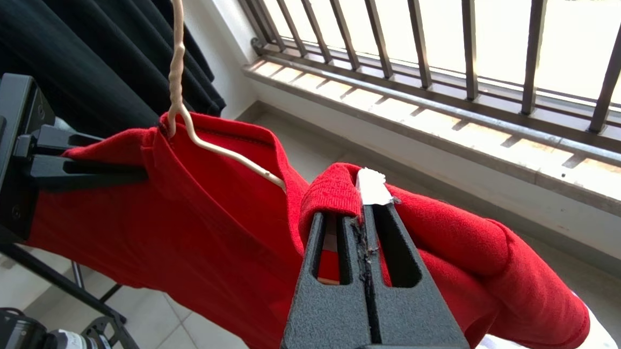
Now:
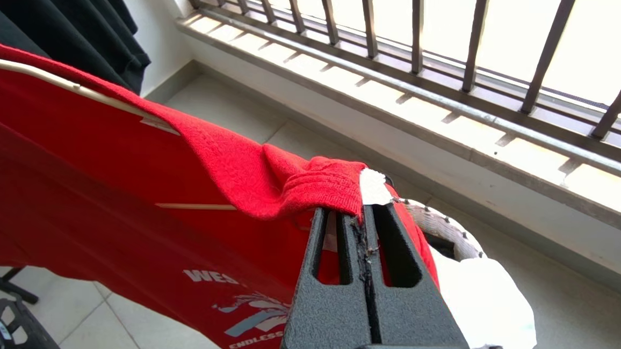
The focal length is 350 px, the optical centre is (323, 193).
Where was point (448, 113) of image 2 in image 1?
[508, 136]
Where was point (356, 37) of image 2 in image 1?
[410, 69]
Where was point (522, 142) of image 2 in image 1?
[594, 162]
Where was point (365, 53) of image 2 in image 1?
[419, 84]
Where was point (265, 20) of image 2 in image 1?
[322, 60]
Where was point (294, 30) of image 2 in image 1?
[349, 67]
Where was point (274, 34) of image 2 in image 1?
[331, 72]
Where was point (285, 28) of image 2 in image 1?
[341, 66]
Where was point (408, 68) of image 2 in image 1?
[463, 95]
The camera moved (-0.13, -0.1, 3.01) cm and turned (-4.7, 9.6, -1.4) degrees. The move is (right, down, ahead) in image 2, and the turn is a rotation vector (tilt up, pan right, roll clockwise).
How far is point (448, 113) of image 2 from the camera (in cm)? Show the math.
Match in image 1: (508, 136)
Lens distortion: small
Corrected for the turn = (508, 136) rotated by (4.7, -9.6, 1.4) degrees = (442, 115)
Shift in x = 442 − 448 = -6 px, too small to triangulate
Depth by eye ≈ 80.5 cm
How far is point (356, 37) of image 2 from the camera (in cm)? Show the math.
Match in image 1: (410, 69)
Lens distortion: small
Corrected for the turn = (410, 69) rotated by (4.7, -9.6, 1.4) degrees = (355, 41)
Shift in y = 41 − 37 = 4 px, too small to triangulate
Depth by eye ≈ 92.1 cm
